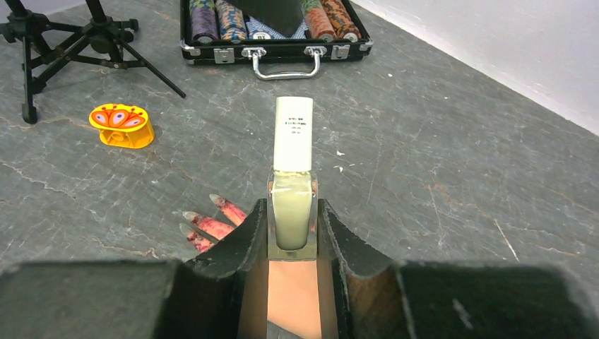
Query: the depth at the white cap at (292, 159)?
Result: Maybe 12.3cm.
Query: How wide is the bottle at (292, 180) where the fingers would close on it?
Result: I'd put it at 1.9cm.
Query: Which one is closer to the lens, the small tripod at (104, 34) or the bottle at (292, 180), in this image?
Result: The bottle is closer to the camera.
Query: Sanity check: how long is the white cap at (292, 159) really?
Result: About 3.0cm, I think.
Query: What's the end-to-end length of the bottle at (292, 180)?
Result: It's 6.6cm long.
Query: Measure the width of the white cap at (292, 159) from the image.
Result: Just about 1.5cm.
